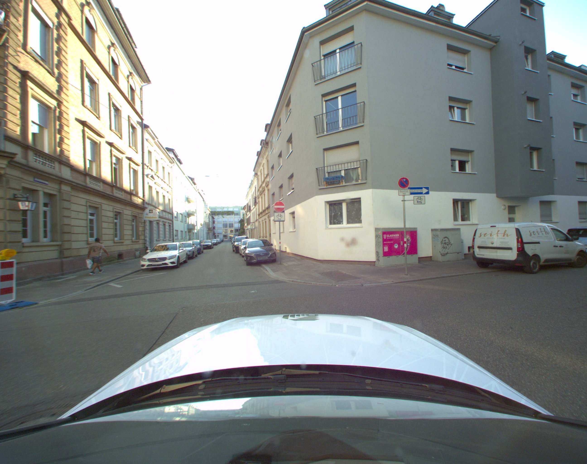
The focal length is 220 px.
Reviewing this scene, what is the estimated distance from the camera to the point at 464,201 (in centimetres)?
1205

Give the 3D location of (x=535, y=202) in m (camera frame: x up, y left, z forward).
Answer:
(1.69, -14.50, 13.35)

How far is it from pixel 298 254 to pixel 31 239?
1229 centimetres

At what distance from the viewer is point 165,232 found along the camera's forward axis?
89.7 ft

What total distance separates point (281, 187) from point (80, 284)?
1407cm

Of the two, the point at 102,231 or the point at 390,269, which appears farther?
the point at 102,231

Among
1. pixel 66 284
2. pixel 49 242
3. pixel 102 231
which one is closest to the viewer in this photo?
pixel 66 284

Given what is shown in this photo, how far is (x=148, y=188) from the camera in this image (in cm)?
2211

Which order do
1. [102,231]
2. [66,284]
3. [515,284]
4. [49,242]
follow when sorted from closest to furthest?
[515,284]
[66,284]
[49,242]
[102,231]

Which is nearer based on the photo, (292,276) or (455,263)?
(292,276)

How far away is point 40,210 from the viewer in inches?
357

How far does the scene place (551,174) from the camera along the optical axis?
1419 centimetres

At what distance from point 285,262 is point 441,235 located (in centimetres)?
795

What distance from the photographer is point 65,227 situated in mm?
10337

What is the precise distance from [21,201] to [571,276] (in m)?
19.1

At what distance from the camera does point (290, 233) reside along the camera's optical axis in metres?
16.2

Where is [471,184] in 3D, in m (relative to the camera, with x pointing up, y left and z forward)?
(2.45, -9.29, 11.76)

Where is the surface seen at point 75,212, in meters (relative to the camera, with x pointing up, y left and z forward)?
(0.93, 11.43, 11.31)

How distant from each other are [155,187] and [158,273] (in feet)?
54.5

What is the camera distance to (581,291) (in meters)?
5.12

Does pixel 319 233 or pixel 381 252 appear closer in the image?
pixel 381 252

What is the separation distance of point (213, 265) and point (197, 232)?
43919 millimetres

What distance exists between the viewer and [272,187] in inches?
871
